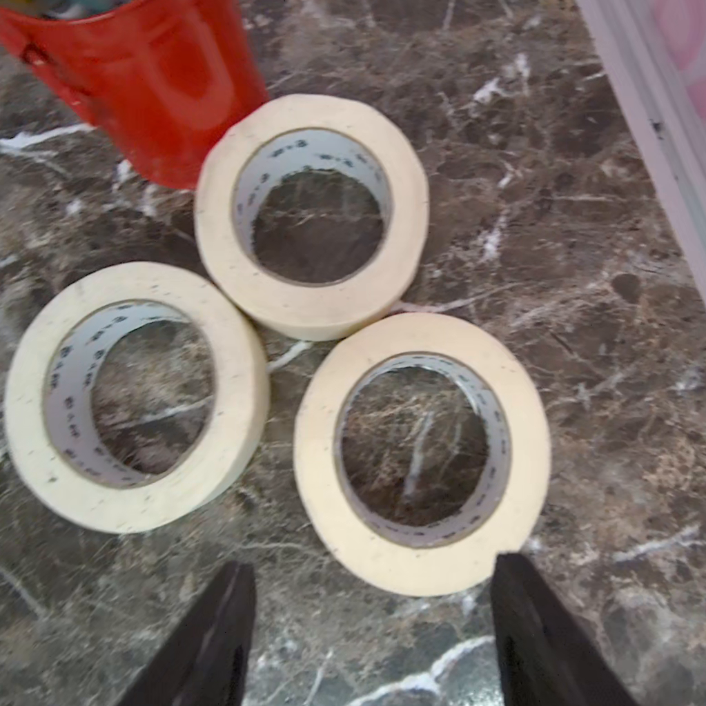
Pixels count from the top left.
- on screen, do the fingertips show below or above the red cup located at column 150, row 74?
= Below
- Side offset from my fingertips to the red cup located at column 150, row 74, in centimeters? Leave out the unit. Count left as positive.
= 8.9
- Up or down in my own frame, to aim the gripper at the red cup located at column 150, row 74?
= up
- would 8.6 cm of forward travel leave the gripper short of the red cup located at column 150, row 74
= Yep
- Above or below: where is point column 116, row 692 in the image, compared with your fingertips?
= Below
